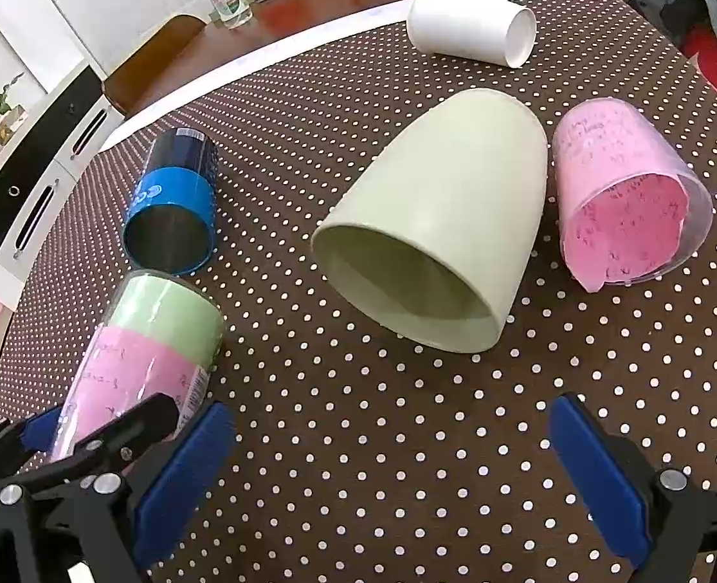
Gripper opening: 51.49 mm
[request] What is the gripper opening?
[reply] The gripper opening is 51.49 mm.
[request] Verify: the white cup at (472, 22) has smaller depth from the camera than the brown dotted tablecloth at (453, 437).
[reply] no
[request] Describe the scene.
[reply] Several cups lie on their sides on a brown tablecloth with white dots, including a pale green one in the middle and a pink one to the right. Parts of a black gripper with blue pads show at the lower edges. A wooden surface and white drawers with black handles are in the background.
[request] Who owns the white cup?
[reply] Can't tell from the photo.
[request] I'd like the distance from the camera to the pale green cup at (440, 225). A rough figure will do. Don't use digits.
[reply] twelve centimetres
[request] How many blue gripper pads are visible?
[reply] There are two blue gripper pads.
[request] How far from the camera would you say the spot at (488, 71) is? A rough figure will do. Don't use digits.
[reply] twenty-seven centimetres
